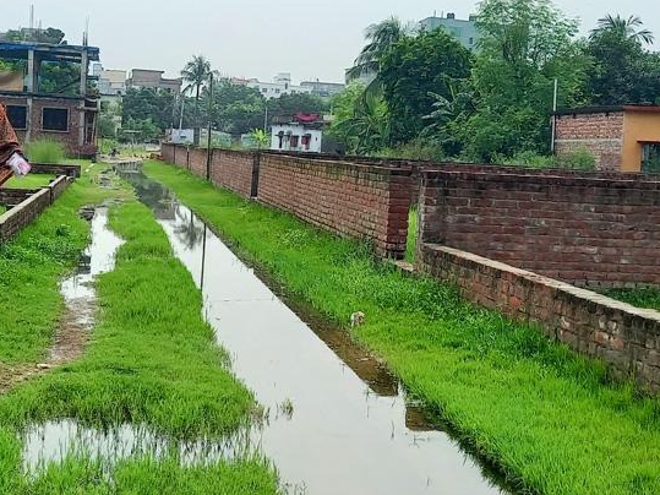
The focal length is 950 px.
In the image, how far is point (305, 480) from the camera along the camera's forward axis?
472cm

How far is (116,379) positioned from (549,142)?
112ft

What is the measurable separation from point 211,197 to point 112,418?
20.4m

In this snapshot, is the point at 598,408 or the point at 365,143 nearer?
the point at 598,408

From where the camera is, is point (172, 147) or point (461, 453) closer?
point (461, 453)

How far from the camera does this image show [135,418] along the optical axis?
17.6 ft

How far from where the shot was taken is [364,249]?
476 inches

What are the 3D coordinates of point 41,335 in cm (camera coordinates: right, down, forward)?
(-224, 68, 728)

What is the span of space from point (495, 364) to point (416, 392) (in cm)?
78

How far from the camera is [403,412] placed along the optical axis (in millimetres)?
6125

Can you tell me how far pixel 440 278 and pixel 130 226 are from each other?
25.8 feet

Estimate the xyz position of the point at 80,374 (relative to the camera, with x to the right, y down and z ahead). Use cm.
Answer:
(-161, 81, 604)

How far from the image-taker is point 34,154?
28.7 meters

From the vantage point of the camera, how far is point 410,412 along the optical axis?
6123 millimetres

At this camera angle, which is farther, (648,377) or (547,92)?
(547,92)

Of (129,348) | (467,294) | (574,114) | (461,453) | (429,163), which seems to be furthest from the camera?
(574,114)

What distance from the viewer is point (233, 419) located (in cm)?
553

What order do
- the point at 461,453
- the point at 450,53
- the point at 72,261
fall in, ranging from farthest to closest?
the point at 450,53 > the point at 72,261 > the point at 461,453

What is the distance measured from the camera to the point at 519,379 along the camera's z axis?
21.2 ft

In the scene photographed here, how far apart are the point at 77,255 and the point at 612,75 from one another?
41.2 metres

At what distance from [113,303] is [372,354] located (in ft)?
8.50

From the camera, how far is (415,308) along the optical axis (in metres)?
8.71

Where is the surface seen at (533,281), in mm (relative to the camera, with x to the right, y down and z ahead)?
(1604, 268, 7558)
